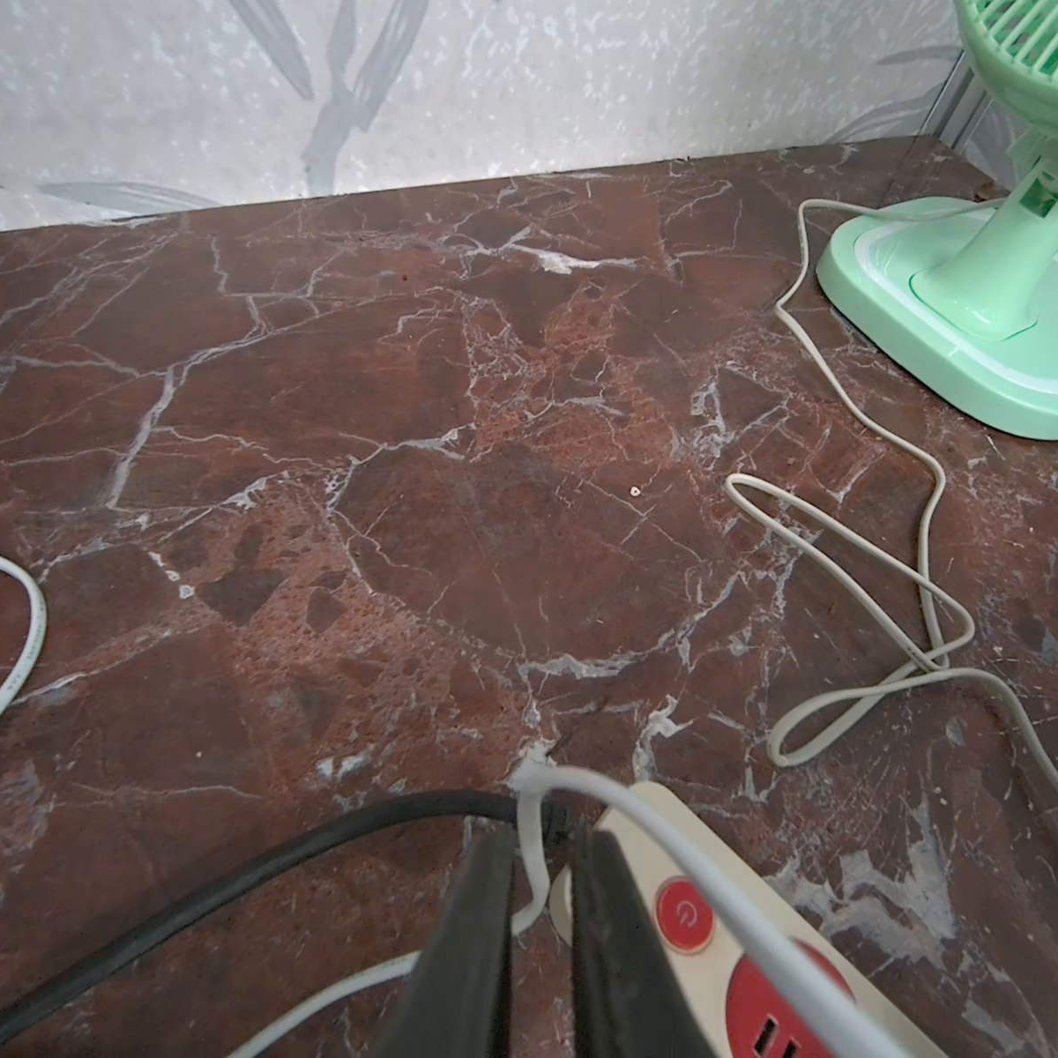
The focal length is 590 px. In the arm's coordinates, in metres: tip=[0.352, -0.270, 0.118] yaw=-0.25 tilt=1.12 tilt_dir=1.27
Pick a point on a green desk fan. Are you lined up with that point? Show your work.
Green desk fan: at (998, 321)
Spot straight below the gripper: (503, 933)
Offset right in the image ≈ 0.283 m
Offset up in the image ≈ 0.288 m
Image right, in the arm's axes = (cos(yaw), sin(yaw)) = (cos(-0.25), sin(-0.25)) = (0.969, -0.247)
Image up, in the arm's axes = (-sin(yaw), cos(yaw)) = (0.247, 0.969)
Move = offset right * image right + offset up * image up = 0.283 * (0.969, -0.247) + 0.288 * (0.247, 0.969) = (0.345, 0.209) m
New position = tip + move = (0.352, -0.270) + (0.345, 0.209) = (0.697, -0.061) m
Length of the move = sqrt(0.345^2 + 0.209^2) = 0.403 m
Lined up (within 0.02 m)? 0.403 >= 0.02, so no
